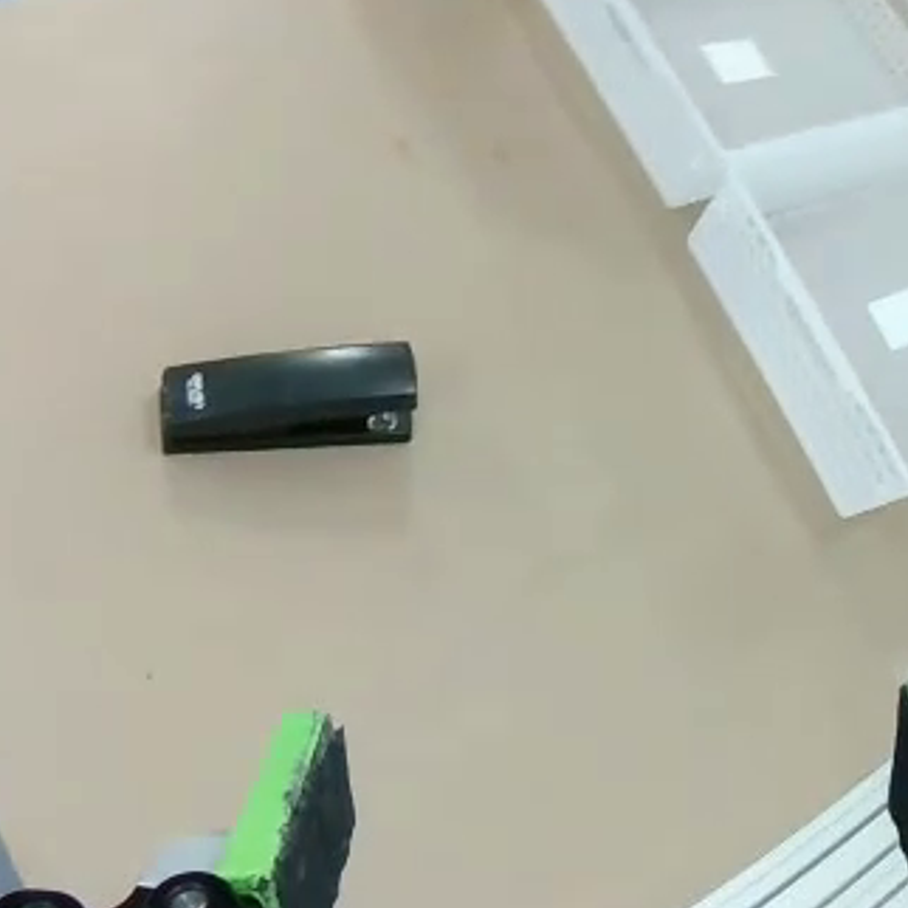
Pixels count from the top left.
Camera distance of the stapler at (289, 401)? 43.1 centimetres.
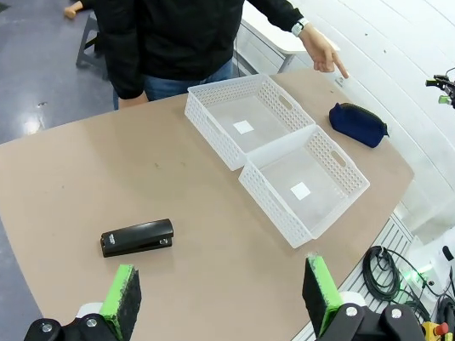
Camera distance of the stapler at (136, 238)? 46.4 centimetres.
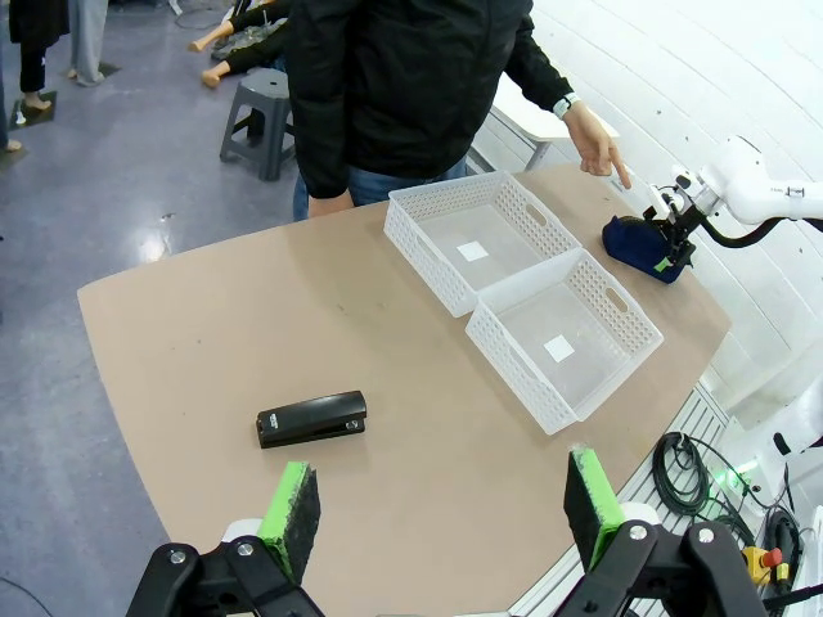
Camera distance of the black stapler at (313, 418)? 46.6 centimetres.
